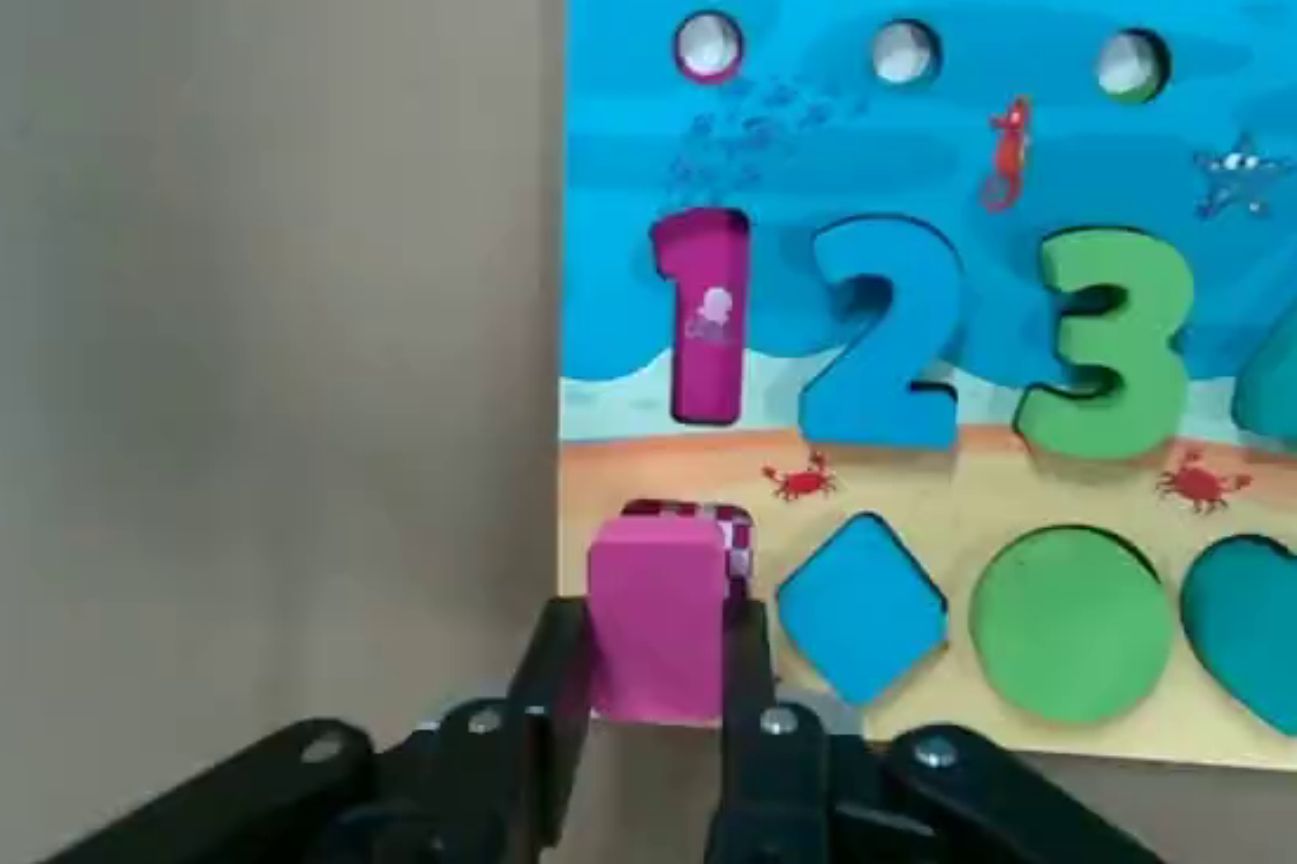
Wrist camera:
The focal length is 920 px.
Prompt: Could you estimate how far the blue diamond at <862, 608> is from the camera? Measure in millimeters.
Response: Approx. 166 mm

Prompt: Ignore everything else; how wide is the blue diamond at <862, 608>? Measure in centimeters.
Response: Approx. 2.7 cm

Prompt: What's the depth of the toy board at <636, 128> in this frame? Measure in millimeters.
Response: Approx. 157 mm

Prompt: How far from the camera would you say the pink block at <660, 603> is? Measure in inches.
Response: Approx. 5.8 in

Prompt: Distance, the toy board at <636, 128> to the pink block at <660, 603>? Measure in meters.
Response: Approx. 0.080 m

